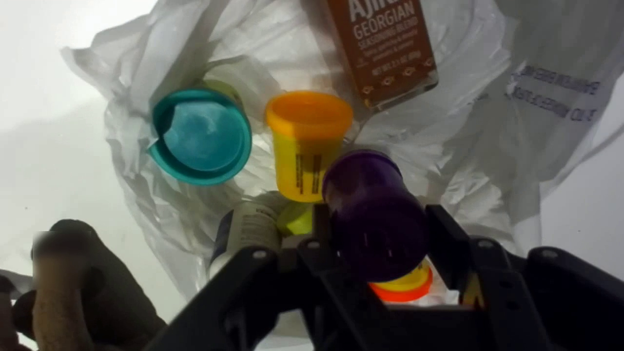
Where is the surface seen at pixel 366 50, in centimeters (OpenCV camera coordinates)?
(2.6, -6.3, 17.6)

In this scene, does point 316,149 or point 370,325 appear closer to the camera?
point 370,325

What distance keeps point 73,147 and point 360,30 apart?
19.1 centimetres

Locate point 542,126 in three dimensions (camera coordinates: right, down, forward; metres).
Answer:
(0.124, -0.028, 0.194)

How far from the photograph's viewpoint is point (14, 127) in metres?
0.22

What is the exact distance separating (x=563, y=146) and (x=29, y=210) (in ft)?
1.09

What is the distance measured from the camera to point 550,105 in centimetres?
18.9

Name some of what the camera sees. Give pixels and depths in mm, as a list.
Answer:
- white bottle [251, 224]: 224 mm
- dark purple tub [374, 195]: 145 mm
- brown square-sided bottle [389, 53]: 178 mm
- teal-lidded cup [199, 137]: 180 mm
- orange lid [309, 116]: 196 mm

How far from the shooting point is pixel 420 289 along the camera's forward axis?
0.25 metres

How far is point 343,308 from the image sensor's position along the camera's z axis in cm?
8.7

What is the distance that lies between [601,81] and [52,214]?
0.33 m

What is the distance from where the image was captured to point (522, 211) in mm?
204

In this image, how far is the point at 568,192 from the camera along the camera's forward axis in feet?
0.95

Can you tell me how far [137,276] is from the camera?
27.9 cm

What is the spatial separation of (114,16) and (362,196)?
0.17m

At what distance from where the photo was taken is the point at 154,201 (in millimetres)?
185

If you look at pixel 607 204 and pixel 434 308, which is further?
pixel 607 204

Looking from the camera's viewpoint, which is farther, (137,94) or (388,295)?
(388,295)
